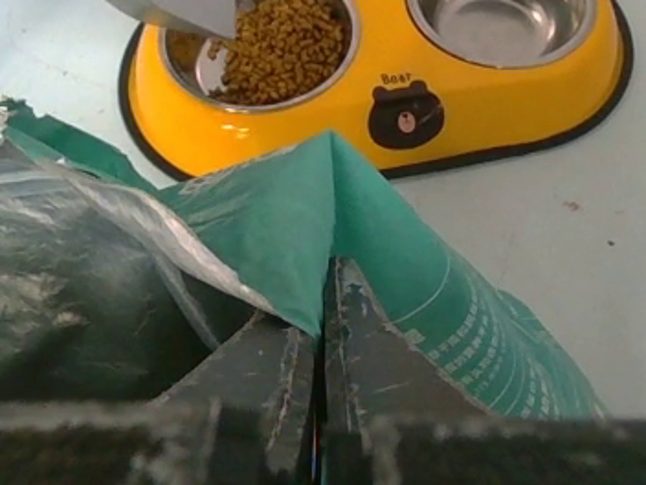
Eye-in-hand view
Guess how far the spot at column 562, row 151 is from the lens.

About 542mm from the camera.

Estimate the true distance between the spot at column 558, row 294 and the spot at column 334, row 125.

approx 178mm

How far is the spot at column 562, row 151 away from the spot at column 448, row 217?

About 97mm.

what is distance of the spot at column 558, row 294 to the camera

I'd say 495mm.

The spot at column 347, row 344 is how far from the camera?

It's about 100mm away.

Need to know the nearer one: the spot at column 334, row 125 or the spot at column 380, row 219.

The spot at column 380, row 219, by the look of it.

